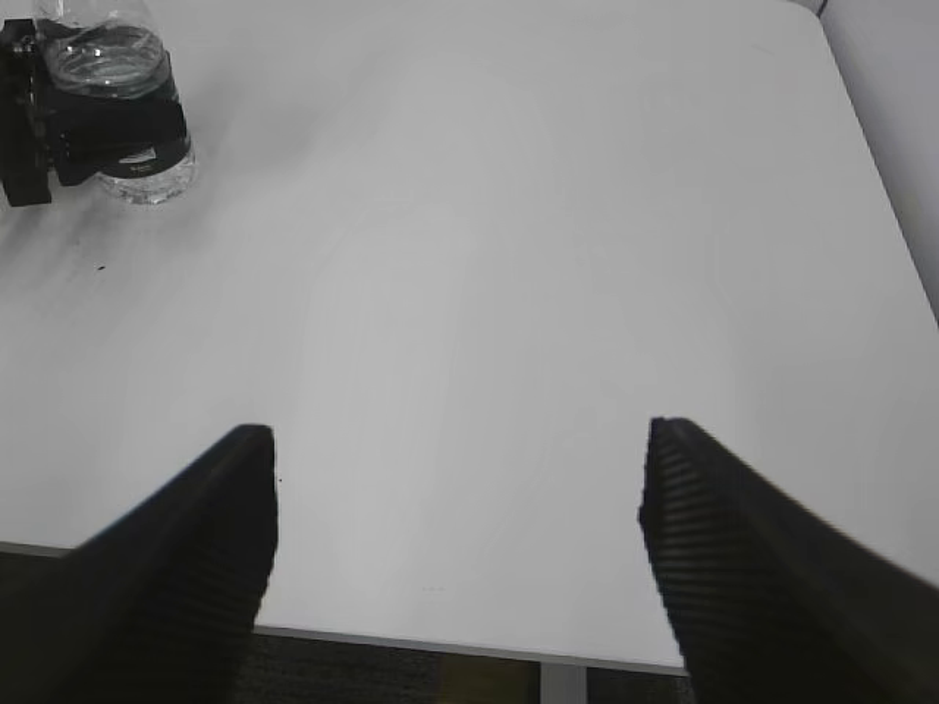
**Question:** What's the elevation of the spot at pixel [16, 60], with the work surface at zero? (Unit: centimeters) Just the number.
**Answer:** 10.0

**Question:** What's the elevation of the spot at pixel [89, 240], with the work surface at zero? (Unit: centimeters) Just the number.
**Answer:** 0.0

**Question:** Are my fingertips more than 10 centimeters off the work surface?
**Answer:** yes

